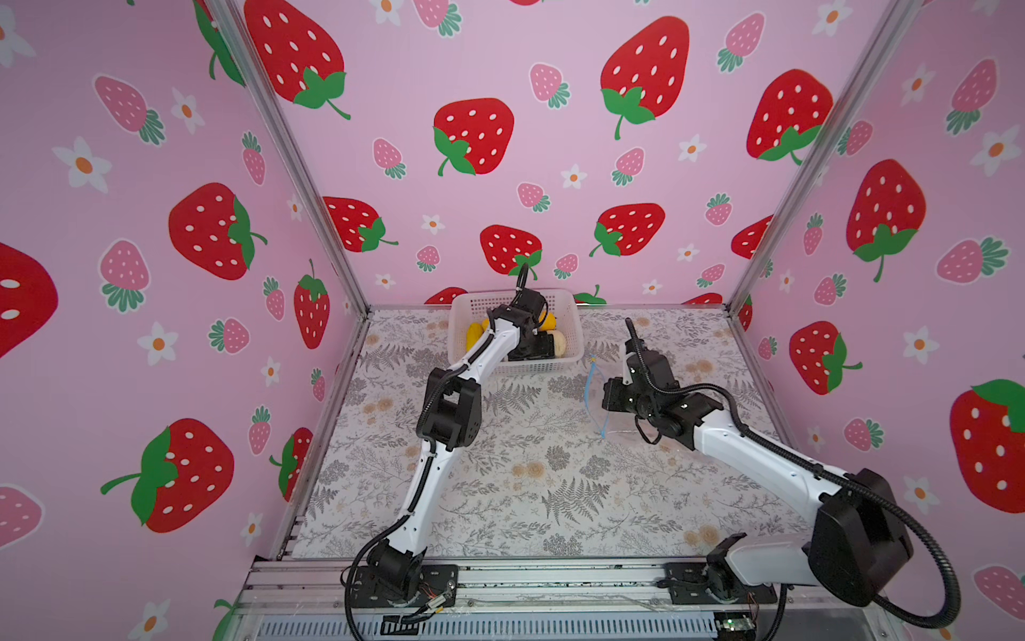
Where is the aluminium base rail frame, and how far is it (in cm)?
(283, 599), 74.4 cm
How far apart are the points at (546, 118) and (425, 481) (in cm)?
78.3
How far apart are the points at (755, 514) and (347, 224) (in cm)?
120.7
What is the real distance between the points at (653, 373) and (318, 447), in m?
0.844
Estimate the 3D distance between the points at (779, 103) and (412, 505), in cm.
108.5
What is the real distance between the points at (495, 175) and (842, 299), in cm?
83.6
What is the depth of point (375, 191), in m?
0.970
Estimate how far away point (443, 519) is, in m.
0.839
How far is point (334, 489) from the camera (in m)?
0.879
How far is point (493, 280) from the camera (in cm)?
118.5
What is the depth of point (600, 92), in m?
0.819
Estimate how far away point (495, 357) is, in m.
0.734
